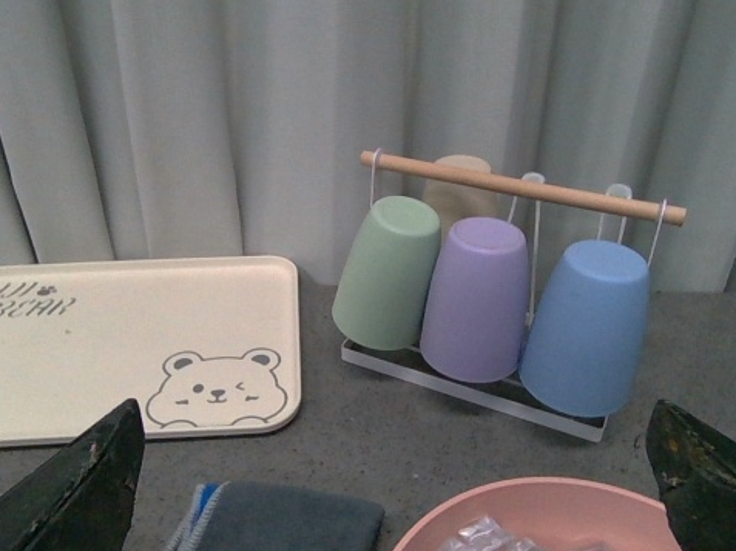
[INFO] the surface at <681, 98> depth from viewpoint: 0.630 meters.
[INFO] dist the surface at <681, 98> to the surface at <198, 488>: 0.579 meters.
[INFO] 3D dist the surface at <209, 158> to the surface at <735, 471>: 0.589 meters.
[INFO] the surface at <735, 471> distance from viewpoint: 0.084 meters.
